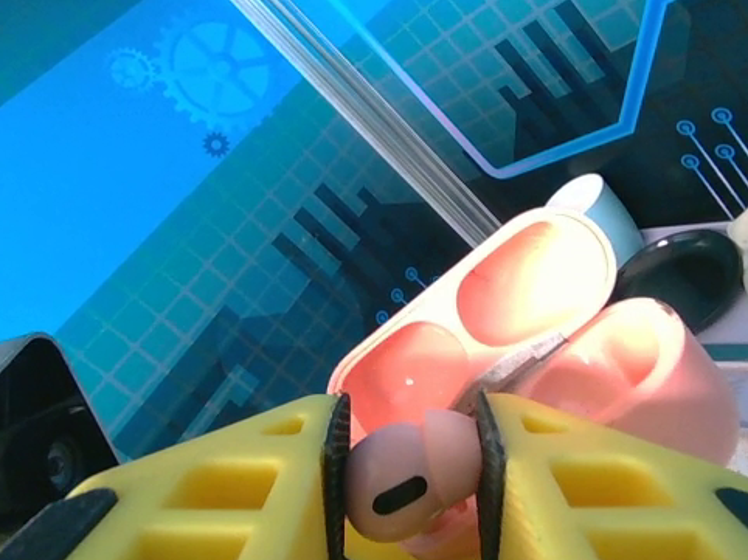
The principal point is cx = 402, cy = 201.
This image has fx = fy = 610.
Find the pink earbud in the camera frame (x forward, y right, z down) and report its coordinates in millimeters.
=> (78, 1, 35)
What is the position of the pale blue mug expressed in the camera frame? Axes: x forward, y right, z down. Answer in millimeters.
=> (689, 211, -6)
